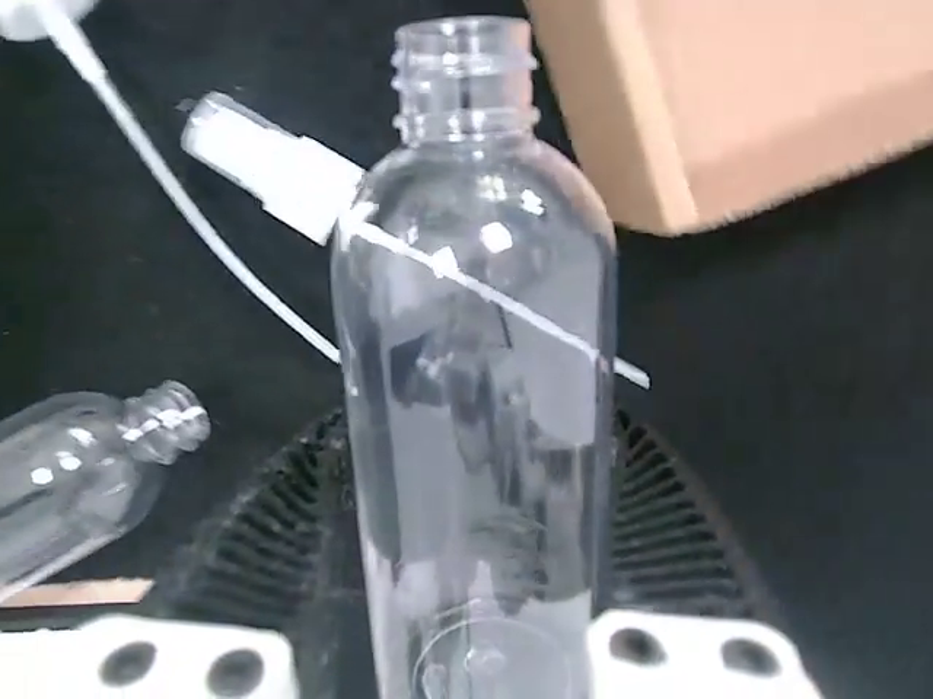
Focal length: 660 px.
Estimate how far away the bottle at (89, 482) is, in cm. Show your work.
Actual size ≈ 4.2 cm
Opposite edges: (45, 401), (119, 535)
Apparent size = √((119 − 45)² + (535 − 401)²) = 153 px
Depth = focal length × actual size / apparent size = 660 × 4.2 / 153 = 18.1 cm
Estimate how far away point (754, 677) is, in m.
0.091
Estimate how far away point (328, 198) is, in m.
0.173
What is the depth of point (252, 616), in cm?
10.6
